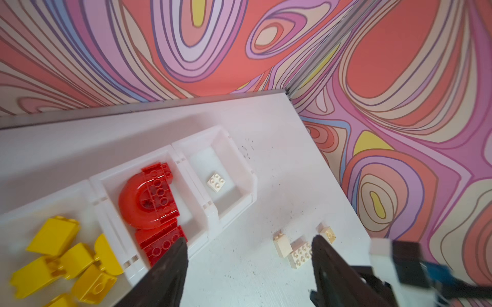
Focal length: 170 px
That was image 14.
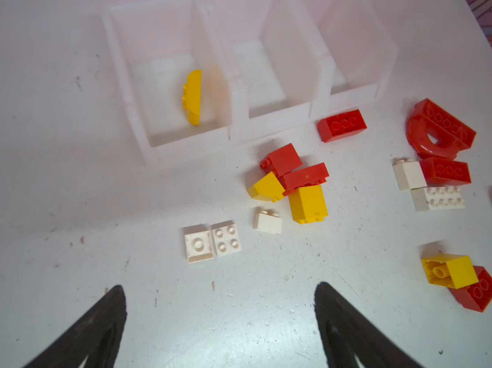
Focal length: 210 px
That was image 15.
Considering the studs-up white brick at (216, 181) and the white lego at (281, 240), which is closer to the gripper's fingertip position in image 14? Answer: the studs-up white brick
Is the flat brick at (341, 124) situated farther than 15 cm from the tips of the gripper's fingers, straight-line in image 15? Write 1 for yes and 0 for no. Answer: 1
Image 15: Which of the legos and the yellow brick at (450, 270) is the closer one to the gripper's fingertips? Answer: the legos
